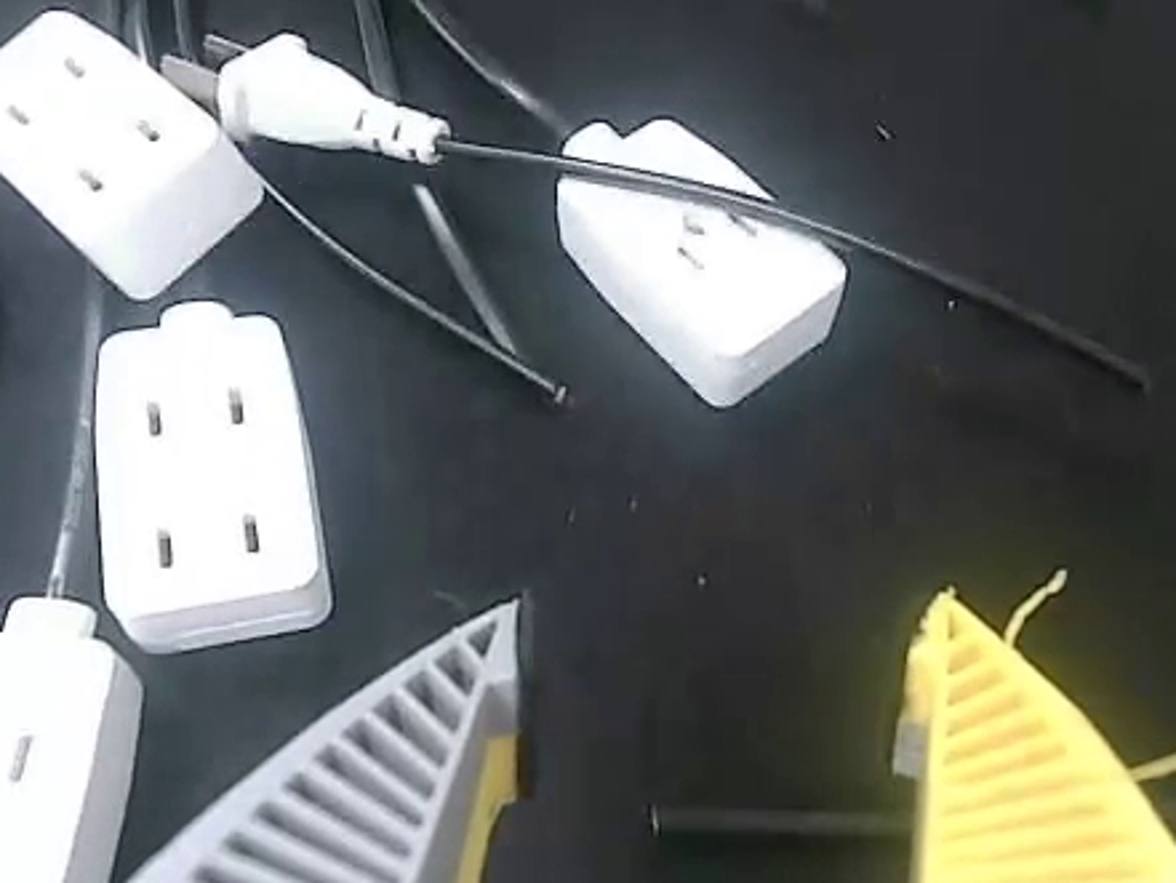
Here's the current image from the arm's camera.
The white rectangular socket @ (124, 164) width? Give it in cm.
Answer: 2.9 cm.
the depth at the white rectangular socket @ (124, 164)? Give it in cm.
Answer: 19.0 cm.
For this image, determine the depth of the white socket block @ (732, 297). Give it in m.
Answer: 0.200 m.
